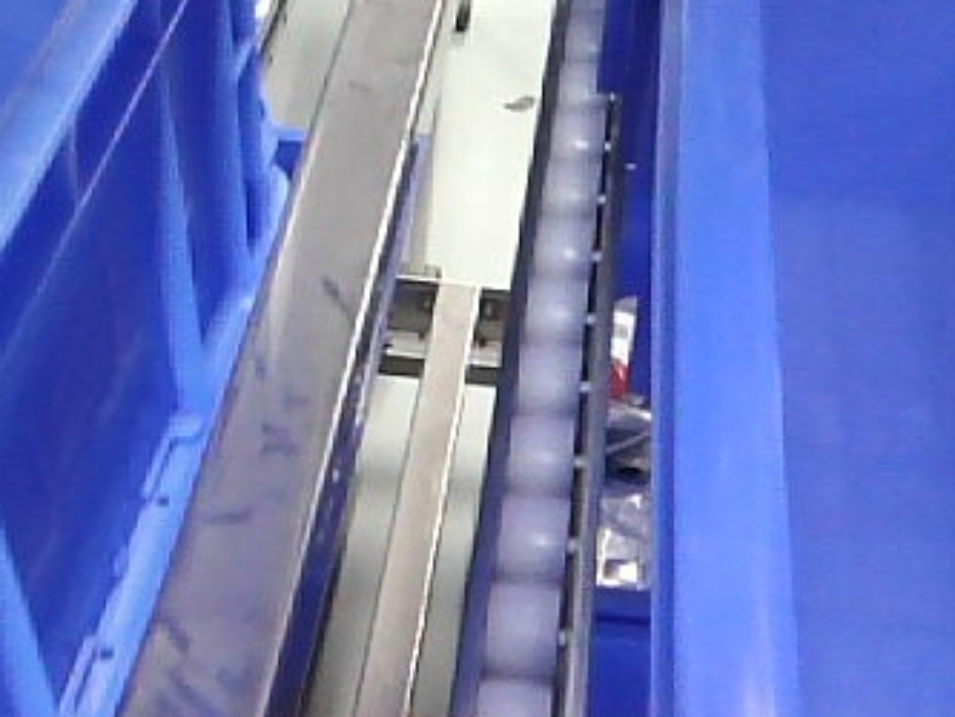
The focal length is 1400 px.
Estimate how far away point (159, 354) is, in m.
0.454
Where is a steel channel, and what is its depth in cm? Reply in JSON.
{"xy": [236, 600], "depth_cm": 36.1}
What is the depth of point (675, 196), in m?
0.264
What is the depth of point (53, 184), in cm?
30.6
